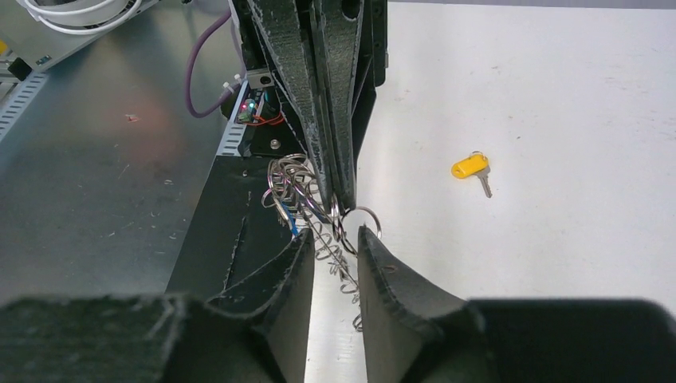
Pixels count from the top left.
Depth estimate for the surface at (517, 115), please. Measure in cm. 47.4 cm
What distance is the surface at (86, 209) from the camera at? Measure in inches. 17.2 in
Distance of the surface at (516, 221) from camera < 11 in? no
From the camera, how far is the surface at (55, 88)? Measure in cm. 55.2 cm
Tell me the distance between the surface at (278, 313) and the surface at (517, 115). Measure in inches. 19.8 in
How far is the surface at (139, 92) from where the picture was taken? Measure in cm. 53.6 cm
